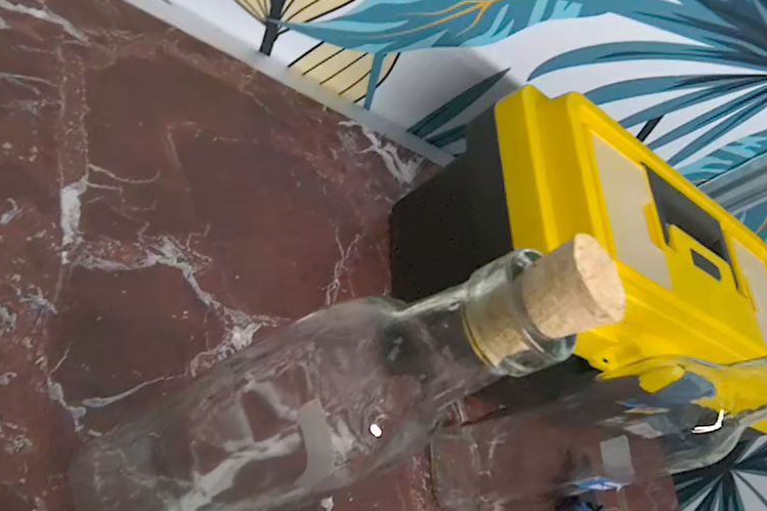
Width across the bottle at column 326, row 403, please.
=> 5 cm
